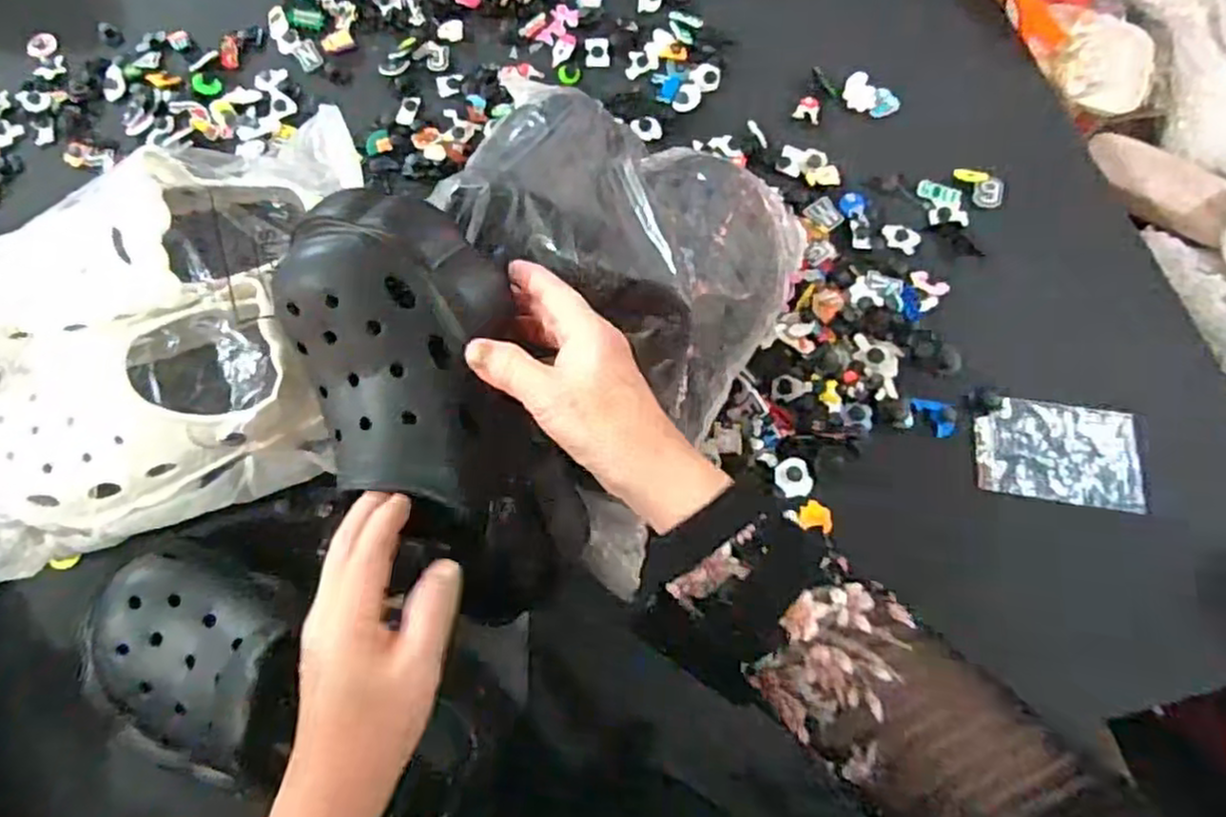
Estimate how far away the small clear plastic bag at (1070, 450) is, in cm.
52.5
